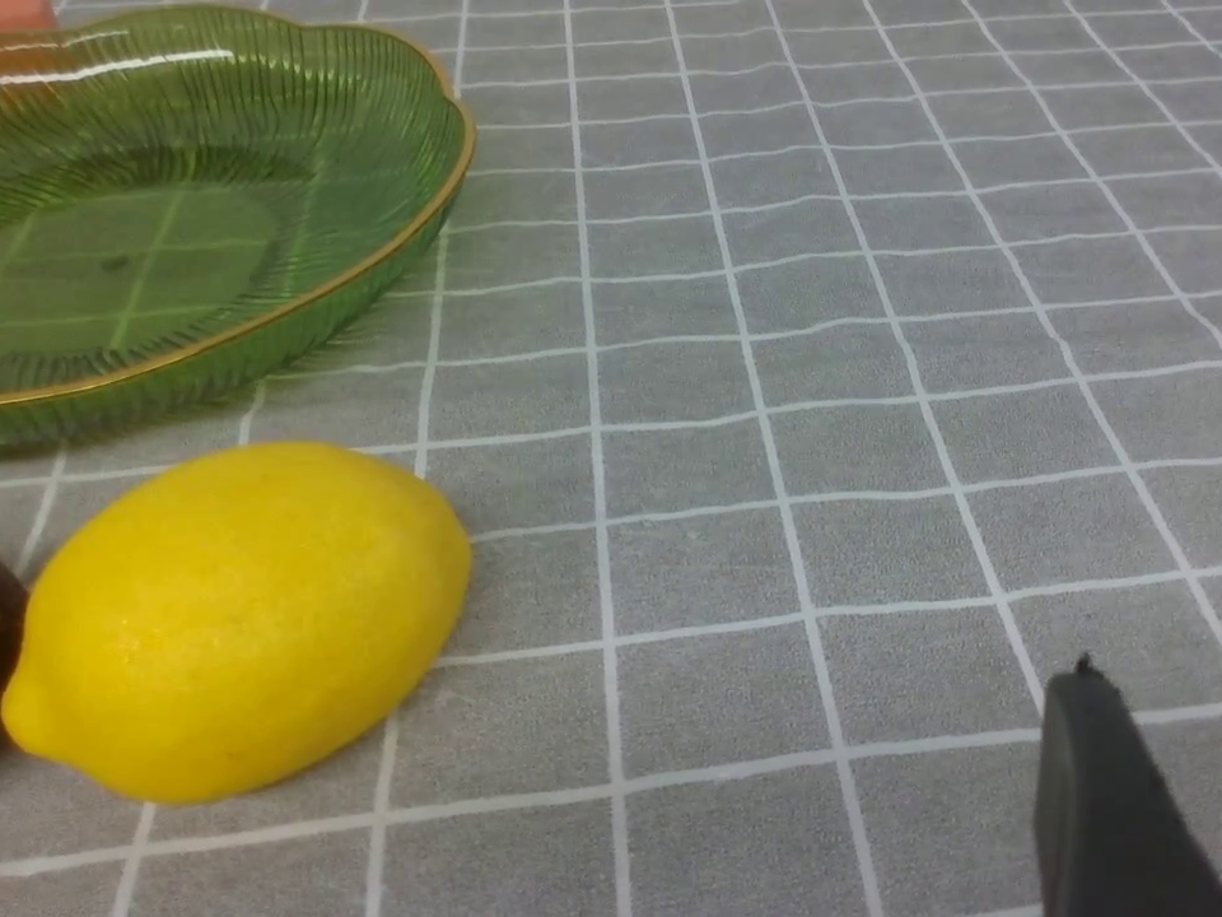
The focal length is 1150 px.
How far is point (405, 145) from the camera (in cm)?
41.8
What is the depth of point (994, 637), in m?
0.273
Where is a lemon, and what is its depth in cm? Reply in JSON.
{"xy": [243, 613], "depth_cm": 21.3}
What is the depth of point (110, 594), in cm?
21.0
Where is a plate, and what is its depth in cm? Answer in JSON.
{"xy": [197, 161], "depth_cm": 43.8}
